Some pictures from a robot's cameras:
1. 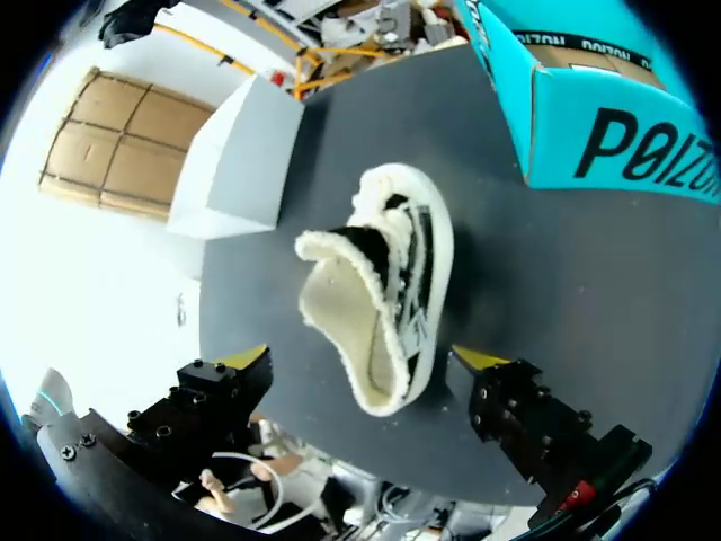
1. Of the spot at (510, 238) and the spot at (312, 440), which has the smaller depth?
The spot at (510, 238)
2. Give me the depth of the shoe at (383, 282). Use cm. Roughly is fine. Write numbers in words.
Sixteen centimetres
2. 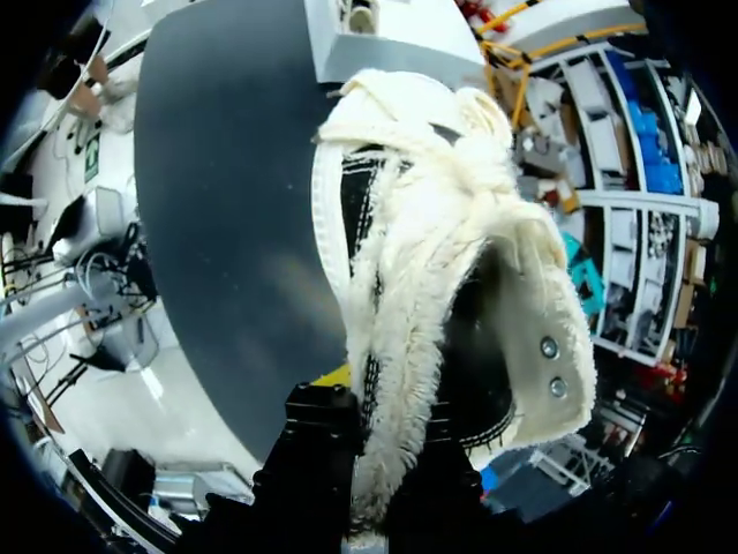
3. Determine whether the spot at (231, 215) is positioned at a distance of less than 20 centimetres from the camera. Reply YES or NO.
NO
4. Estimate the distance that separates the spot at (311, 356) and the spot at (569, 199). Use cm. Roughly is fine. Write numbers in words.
One hundred eighty centimetres
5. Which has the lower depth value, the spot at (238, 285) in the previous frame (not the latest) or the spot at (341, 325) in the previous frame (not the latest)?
The spot at (341, 325) in the previous frame (not the latest)
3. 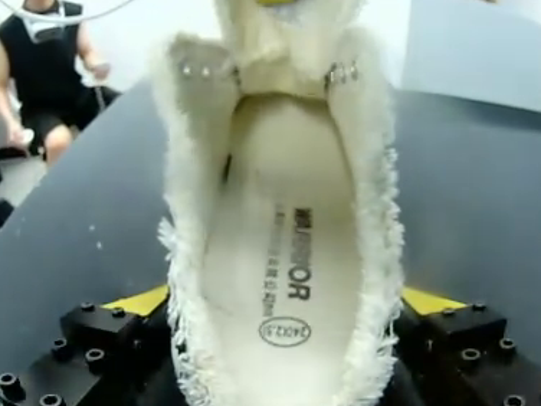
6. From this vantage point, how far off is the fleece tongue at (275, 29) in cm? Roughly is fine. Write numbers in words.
Fourteen centimetres
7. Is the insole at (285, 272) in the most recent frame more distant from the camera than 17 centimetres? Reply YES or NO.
NO
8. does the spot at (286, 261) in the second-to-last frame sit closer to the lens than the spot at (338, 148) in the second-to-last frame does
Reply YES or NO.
NO
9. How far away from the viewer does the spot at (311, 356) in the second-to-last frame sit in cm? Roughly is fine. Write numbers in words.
Forty-two centimetres
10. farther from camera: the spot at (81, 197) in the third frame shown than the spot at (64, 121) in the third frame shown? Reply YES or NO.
NO
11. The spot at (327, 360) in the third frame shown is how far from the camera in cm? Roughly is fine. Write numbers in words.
Nine centimetres
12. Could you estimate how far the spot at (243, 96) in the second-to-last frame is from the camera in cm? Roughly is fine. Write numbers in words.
Thirty centimetres
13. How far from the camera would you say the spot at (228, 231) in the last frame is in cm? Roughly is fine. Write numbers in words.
Thirteen centimetres
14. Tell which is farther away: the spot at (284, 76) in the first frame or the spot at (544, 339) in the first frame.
The spot at (284, 76) in the first frame
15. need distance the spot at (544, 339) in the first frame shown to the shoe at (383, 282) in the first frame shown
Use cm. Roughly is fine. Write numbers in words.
Seventeen centimetres
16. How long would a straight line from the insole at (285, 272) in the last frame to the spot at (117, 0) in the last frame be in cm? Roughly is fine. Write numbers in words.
One hundred seventy-nine centimetres
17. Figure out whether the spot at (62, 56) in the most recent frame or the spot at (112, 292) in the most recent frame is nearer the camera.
The spot at (112, 292) in the most recent frame
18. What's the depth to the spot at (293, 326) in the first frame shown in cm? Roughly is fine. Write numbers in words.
Thirty-five centimetres
